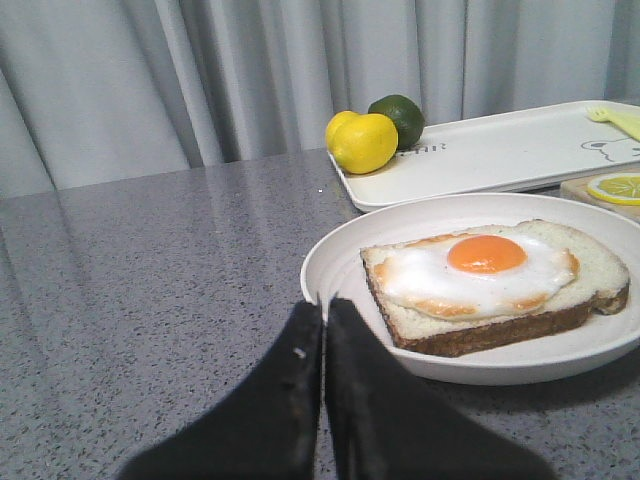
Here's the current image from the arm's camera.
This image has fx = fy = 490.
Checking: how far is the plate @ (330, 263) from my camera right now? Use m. 0.326
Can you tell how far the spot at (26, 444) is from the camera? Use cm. 23.4
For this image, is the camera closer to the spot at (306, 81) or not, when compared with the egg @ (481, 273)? no
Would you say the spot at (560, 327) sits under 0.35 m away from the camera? yes
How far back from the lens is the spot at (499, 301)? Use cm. 24.1
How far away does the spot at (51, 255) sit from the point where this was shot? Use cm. 47.1
